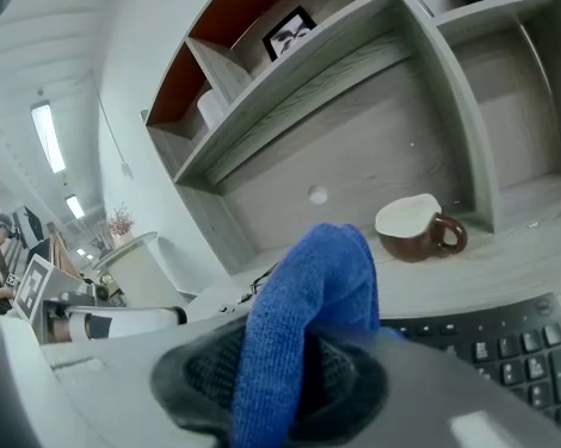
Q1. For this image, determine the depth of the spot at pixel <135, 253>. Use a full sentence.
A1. From where the picture was taken, the spot at pixel <135, 253> is about 90.2 centimeters away.

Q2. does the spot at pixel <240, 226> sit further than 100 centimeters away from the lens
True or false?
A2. False.

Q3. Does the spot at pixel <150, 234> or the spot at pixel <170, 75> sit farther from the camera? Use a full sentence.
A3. Between the spot at pixel <150, 234> and the spot at pixel <170, 75>, the object deeper in the scene is the spot at pixel <150, 234>.

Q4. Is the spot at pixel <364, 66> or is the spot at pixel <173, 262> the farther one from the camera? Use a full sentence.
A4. In this photo, of the spot at pixel <364, 66> and the spot at pixel <173, 262>, the more distant one is the spot at pixel <173, 262>.

